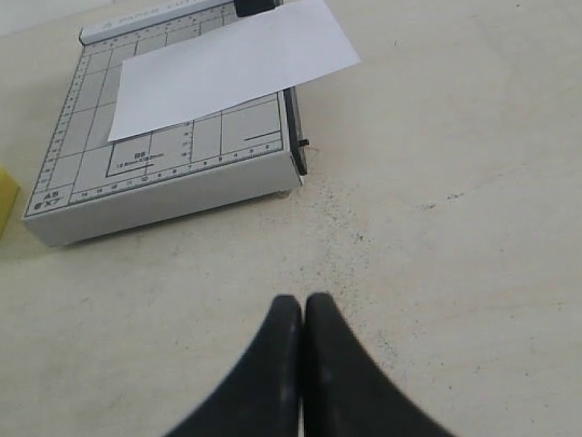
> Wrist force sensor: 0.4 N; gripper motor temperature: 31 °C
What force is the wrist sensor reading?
0.4 N
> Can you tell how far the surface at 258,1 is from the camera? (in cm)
approximately 42.0cm
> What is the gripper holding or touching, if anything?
Nothing
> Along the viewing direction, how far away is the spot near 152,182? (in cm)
approximately 33.0cm
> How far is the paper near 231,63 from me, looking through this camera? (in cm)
approximately 39.2cm
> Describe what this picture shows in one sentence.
A sheet of white paper lies on a grey paper trimmer with grid lines, on a pale, speckled surface, with dark gripper fingers at the bottom and something yellow at the left edge.
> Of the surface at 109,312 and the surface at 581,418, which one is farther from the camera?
the surface at 109,312
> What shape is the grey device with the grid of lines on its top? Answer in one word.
Rectangular
